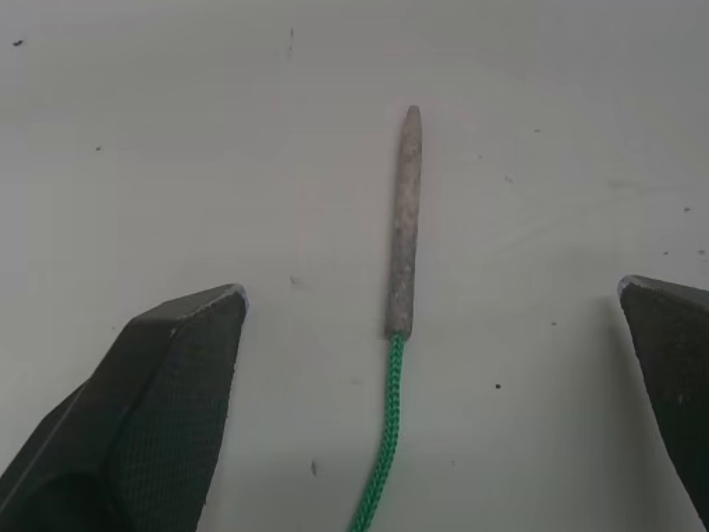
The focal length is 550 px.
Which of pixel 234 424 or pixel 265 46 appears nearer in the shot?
pixel 234 424

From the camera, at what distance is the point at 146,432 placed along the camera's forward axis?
0.065 metres

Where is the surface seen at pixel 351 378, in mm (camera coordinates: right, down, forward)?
(0, 20, 102)

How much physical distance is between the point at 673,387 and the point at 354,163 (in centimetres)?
7.4

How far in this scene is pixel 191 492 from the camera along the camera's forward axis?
3.02 inches

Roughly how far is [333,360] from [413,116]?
0.189 ft

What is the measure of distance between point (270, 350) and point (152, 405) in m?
0.039

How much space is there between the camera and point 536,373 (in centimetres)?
10.0

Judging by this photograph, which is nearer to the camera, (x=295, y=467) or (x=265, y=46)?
(x=295, y=467)

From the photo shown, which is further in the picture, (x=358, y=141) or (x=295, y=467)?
(x=358, y=141)

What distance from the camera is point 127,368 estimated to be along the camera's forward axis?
68mm

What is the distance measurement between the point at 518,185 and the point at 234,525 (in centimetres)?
8.4

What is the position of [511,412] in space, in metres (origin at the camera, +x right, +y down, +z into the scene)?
(0.028, 0.026, 0.098)

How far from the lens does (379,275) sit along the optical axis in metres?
0.109

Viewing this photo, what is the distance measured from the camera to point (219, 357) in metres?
0.086

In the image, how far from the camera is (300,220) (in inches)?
4.51

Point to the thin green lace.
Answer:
[382,454]

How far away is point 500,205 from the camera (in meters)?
0.114
